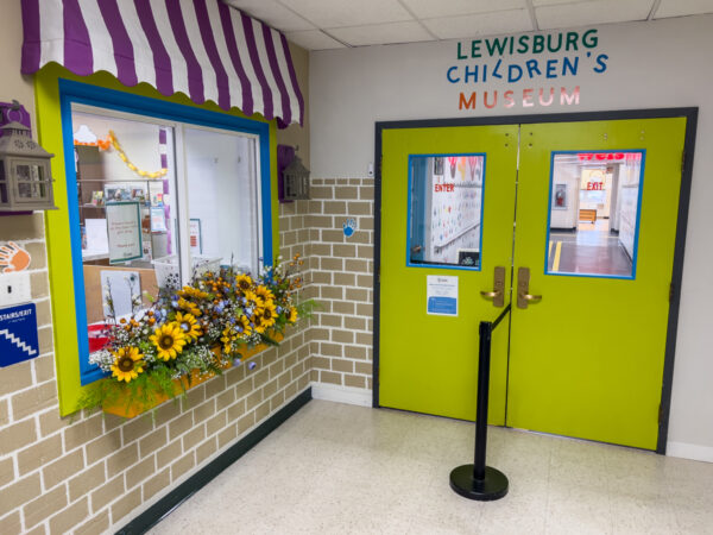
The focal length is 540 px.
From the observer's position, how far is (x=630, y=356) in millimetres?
3520

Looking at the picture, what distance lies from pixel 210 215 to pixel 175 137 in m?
0.61

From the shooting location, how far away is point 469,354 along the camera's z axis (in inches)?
153

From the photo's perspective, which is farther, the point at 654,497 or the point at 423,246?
the point at 423,246

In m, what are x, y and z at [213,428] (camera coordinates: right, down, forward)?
(-0.87, 0.98, 3.29)

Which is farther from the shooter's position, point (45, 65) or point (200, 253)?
point (200, 253)

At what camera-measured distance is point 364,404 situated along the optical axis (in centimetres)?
430

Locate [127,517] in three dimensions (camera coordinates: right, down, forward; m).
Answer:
(-1.13, 1.24, 2.67)

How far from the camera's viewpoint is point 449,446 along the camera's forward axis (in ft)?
12.0

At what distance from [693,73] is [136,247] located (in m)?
3.31

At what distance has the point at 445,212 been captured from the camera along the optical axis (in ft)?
12.5

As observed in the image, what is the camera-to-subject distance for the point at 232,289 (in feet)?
9.66

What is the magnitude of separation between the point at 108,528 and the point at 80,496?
0.29m

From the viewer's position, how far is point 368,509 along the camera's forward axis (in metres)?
2.99

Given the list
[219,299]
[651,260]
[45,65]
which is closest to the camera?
[45,65]

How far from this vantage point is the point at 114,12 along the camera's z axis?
2.26 metres

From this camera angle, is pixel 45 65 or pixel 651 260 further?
pixel 651 260

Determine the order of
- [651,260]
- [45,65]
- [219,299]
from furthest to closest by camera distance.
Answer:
[651,260] > [219,299] > [45,65]

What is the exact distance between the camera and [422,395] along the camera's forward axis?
4.10 metres

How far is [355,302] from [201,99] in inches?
79.3

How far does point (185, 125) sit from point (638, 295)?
9.65 ft

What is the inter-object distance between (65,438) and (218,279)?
1039mm

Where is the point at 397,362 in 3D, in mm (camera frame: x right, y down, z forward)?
(314, 724, 4133)
